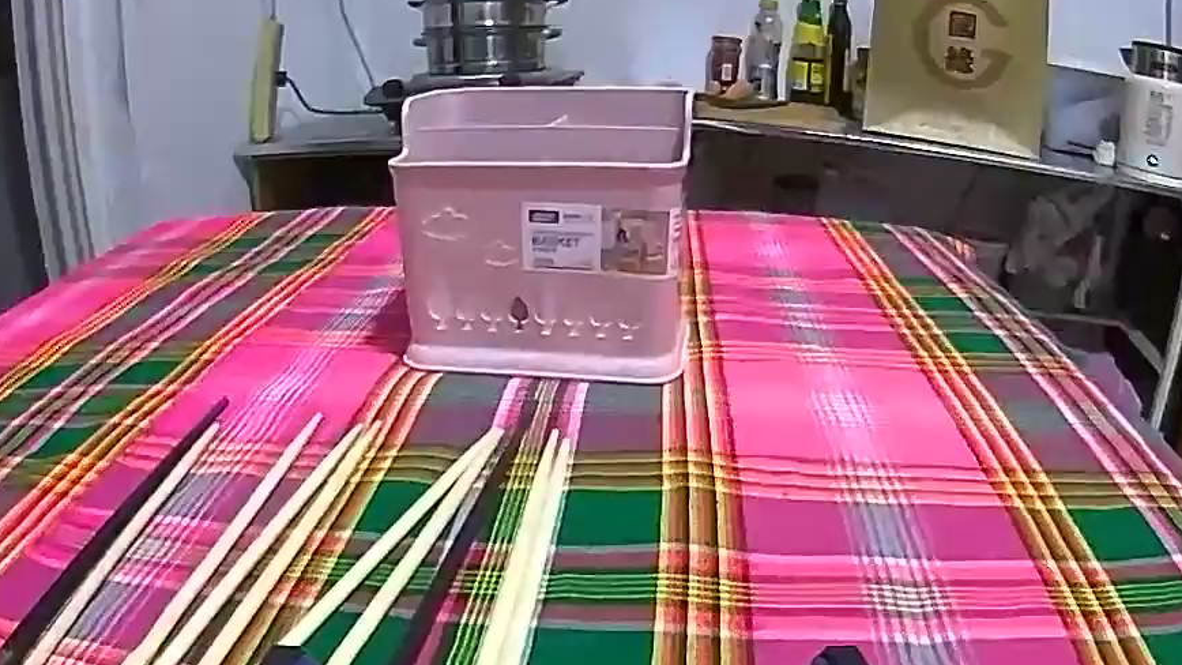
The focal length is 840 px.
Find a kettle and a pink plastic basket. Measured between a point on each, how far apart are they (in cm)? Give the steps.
Kettle: at (1163, 102), depth ~ 99.7 cm
Pink plastic basket: at (535, 200), depth ~ 38.4 cm
Difference across the image ~ 107.5 cm
Depth difference = 99.7 - 38.4 = 61.3 cm
Total distance = sqrt(difference across the image**2 + depth difference**2) = sqrt(107.5**2 + 61.3**2) = 123.7 cm
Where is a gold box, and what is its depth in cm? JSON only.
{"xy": [959, 29], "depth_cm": 106.8}
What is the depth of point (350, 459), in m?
0.349
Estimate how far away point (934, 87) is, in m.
1.137
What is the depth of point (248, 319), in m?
0.515
